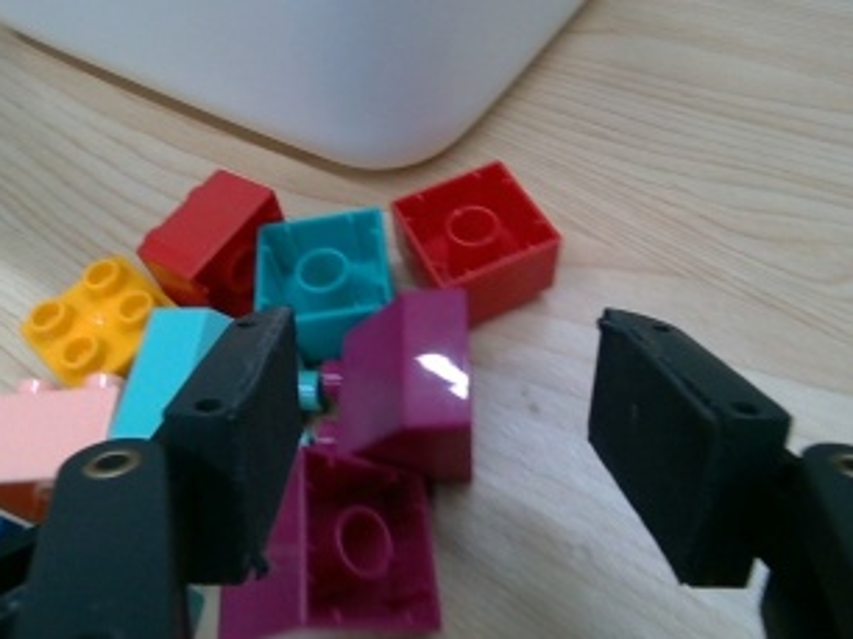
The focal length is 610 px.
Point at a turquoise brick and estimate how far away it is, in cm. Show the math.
Location: (321, 272)
Edge pixels: (311, 217), (333, 358)
Span in the image = sqrt((333 - 311)**2 + (358 - 217)**2) = 143 px
Real span ~ 3.7 cm
Depth = focal length * real span / span in the image = 610 * 3.7 / 143 = 15.8 cm
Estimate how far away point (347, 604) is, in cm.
11.2
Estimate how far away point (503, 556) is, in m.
0.127
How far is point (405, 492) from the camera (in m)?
0.127
